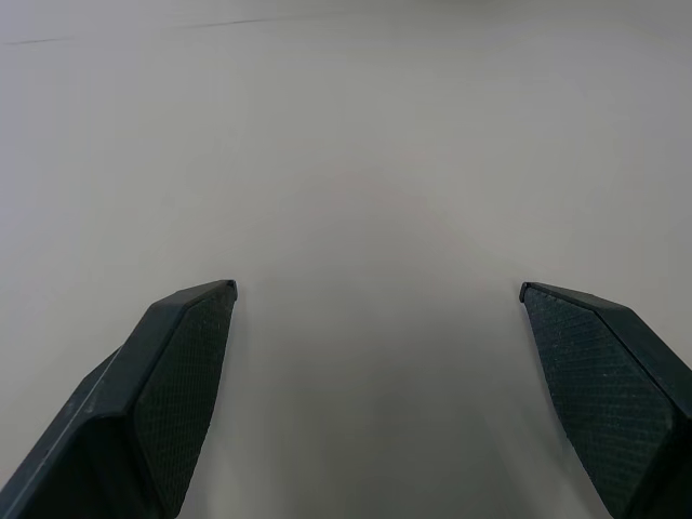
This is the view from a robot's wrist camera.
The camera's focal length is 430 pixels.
- I'm checking: pixel column 154, row 338 further than 0.04 m from the camera?
A. No
B. Yes
- B
- Nearer to camera: pixel column 245, row 291, or pixel column 625, row 317?
A. pixel column 245, row 291
B. pixel column 625, row 317
- B
- At what distance from the camera does pixel column 215, row 421 appear?
A. 0.044 m
B. 0.092 m
C. 0.196 m
D. 0.021 m
- B
- What distance separates pixel column 625, row 317 from pixel column 245, row 291?
A. 0.175 m
B. 0.039 m
C. 0.083 m
- C
- Length of the straight line joining pixel column 127, row 347 and pixel column 215, row 421?
A. 0.035 m
B. 0.005 m
C. 0.019 m
D. 0.010 m
- A
- Give the depth of pixel column 127, row 347 relative to the camera.
A. 0.038 m
B. 0.111 m
C. 0.190 m
D. 0.065 m
- D
- How much distance separates the camera from pixel column 226, row 469?
A. 0.087 m
B. 0.148 m
- A
